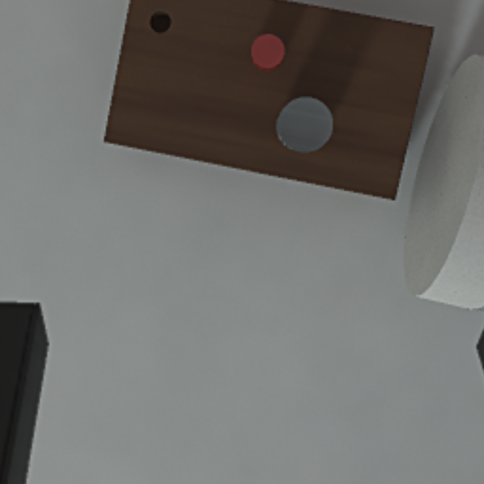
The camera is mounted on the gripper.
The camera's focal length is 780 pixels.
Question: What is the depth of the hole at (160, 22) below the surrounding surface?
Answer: 5 mm

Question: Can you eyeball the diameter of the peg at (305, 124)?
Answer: 14 mm

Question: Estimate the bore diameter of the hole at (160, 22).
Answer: 6 mm

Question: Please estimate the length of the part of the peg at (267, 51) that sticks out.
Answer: 9 mm

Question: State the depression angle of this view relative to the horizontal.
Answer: 83°

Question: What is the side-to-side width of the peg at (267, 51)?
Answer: 9 mm

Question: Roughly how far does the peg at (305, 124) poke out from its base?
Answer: 22 mm

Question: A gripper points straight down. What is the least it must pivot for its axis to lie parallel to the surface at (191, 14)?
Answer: 90°

